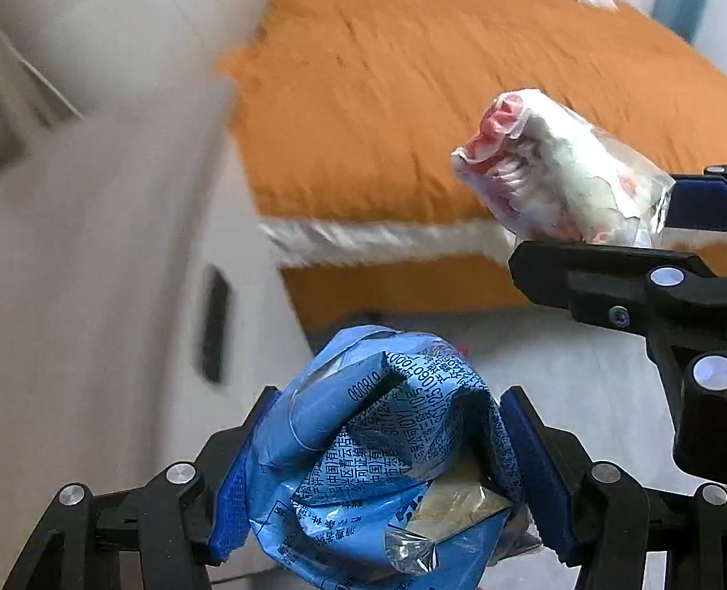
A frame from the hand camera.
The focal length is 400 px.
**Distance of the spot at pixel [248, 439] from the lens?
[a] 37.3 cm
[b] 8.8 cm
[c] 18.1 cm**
b

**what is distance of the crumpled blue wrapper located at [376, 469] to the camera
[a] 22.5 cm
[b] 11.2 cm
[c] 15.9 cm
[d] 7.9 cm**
d

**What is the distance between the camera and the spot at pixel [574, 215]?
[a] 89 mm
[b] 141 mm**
a

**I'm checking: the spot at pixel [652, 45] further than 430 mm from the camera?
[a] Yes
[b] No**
a

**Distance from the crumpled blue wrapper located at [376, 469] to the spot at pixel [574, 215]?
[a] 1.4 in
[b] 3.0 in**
b

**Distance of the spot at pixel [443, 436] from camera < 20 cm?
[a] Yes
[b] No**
a

